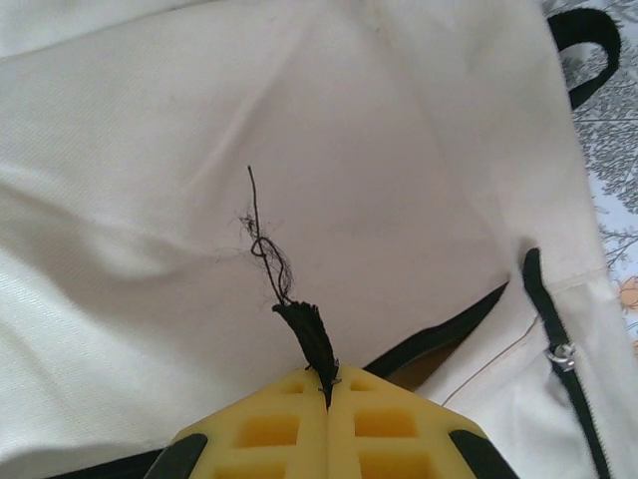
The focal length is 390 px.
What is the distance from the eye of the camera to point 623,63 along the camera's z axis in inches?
9.29

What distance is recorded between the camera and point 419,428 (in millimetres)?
65

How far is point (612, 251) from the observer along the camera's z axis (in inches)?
8.97

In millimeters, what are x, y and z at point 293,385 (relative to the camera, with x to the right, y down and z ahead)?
(-6, 31, 81)

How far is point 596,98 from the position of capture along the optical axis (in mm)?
234

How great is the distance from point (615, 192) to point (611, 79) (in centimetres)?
7.0

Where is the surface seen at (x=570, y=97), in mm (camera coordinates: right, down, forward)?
(150, -86, 233)

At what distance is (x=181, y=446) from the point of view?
0.06 metres

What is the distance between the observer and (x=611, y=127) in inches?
9.18

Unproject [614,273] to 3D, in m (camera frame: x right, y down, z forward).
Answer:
(0.173, 0.020, 0.227)

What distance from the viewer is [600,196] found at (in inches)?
9.06

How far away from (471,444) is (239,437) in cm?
3.7

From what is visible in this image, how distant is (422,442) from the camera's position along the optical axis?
0.06m

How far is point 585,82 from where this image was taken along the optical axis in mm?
234

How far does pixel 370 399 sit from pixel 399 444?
0.046ft

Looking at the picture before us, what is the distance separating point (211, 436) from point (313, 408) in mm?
18

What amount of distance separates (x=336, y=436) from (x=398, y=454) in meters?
0.01
